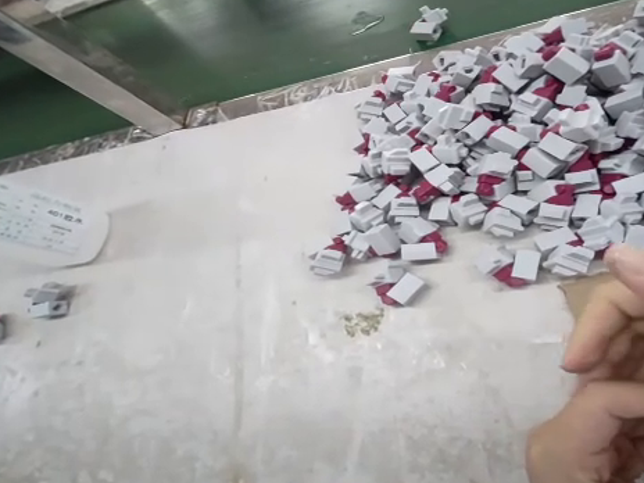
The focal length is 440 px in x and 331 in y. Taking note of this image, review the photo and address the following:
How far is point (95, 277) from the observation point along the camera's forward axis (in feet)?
1.473

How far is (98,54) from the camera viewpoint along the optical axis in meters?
0.418

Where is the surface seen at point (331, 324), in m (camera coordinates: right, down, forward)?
(0.009, 0.075, 0.311)

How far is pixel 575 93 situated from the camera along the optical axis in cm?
25.3

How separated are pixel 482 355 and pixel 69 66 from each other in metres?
0.440

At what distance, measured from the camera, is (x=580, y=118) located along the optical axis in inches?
8.80

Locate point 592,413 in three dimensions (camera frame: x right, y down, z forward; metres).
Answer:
(0.090, 0.077, 0.134)

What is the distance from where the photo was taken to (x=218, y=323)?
1.174ft

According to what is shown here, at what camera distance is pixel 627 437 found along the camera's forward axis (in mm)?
152

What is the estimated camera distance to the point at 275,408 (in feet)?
0.997

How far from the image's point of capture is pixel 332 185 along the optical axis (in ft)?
1.217

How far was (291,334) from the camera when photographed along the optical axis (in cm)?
32.2

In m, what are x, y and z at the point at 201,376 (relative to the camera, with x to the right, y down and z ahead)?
(-0.081, 0.127, 0.343)
